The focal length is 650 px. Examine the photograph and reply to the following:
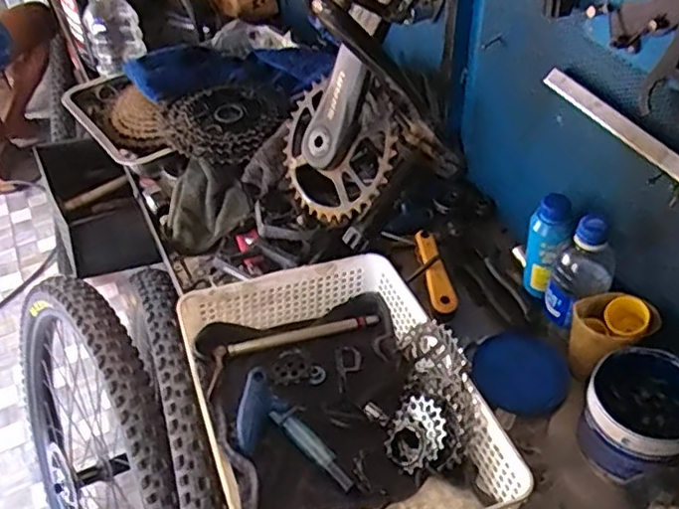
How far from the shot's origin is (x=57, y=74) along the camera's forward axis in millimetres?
1652

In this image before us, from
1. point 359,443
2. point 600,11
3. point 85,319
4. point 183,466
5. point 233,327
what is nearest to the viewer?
point 600,11

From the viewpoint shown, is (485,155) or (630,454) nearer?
(630,454)

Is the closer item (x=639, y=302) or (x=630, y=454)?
(x=630, y=454)

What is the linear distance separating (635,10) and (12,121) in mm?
2433

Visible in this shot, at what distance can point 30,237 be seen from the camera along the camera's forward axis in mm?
2107

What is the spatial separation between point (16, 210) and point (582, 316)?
2178 mm

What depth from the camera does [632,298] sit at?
2.133ft

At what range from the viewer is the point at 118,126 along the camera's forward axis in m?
0.964

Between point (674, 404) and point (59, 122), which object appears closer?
point (674, 404)

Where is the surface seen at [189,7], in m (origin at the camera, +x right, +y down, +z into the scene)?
(-0.298, -0.491, 1.284)

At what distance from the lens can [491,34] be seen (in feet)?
2.452

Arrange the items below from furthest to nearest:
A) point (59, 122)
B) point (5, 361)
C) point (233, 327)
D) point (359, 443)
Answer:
point (5, 361), point (59, 122), point (233, 327), point (359, 443)

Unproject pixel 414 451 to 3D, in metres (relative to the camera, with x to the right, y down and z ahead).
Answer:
(0.073, 0.192, 0.630)

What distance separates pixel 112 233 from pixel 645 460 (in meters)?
0.902

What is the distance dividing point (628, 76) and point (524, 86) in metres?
0.170

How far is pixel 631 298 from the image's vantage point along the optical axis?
0.650m

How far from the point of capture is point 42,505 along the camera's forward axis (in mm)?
1480

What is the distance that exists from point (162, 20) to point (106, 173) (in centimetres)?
32.2

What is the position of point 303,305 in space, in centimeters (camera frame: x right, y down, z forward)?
(-4.2, 6.0, 75.6)

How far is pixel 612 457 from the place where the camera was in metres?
0.598

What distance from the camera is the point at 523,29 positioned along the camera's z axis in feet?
2.307

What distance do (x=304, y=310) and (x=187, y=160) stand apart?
0.296m
